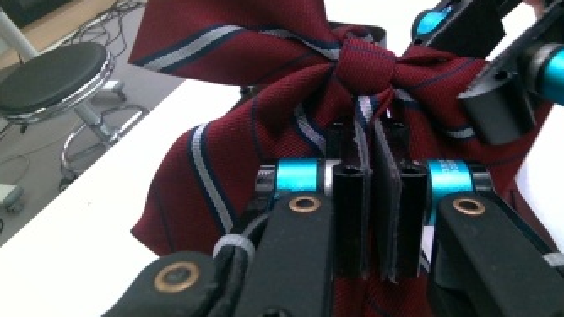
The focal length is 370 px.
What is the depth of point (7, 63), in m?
1.911
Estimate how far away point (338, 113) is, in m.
0.091
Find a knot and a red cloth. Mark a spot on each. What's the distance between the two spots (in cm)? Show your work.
Knot: at (365, 66), depth ≈ 8.7 cm
Red cloth: at (235, 31), depth ≈ 9.2 cm
Gap in the image plane ≈ 3.4 cm
Depth gap = 9.2 - 8.7 = 0.5 cm
Distance = √(gap in the image plane² + depth gap²) = √(3.4² + 0.5²) = 3.4 cm
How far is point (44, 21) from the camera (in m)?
2.120
